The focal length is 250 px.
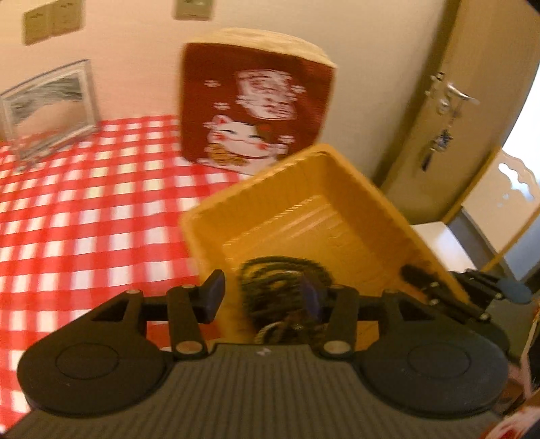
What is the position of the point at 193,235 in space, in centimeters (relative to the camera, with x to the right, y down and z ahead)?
(-7.5, 2.3, 26.4)

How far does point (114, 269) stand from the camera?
26.4 centimetres

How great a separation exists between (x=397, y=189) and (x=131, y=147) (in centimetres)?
83.0

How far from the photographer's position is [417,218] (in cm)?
99.1

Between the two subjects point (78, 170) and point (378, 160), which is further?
point (378, 160)

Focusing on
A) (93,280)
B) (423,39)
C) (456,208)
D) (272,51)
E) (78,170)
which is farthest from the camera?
(456,208)

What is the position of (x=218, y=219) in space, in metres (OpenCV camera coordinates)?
(-0.054, 0.006, 0.297)

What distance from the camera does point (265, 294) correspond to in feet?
0.849

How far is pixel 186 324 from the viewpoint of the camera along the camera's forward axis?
71 mm

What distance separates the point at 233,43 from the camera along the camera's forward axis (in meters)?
0.283

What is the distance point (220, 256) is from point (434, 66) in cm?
87.5

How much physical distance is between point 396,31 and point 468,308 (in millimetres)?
743

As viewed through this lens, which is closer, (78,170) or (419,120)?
(78,170)

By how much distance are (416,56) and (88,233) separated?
956mm

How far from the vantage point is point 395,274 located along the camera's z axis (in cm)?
25.1

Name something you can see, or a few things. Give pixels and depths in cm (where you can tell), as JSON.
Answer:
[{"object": "dark bead necklace", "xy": [283, 287]}, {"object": "yellow tray", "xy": [313, 188], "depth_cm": 32.9}]

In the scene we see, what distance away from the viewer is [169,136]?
480 millimetres

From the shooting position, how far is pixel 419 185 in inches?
32.27
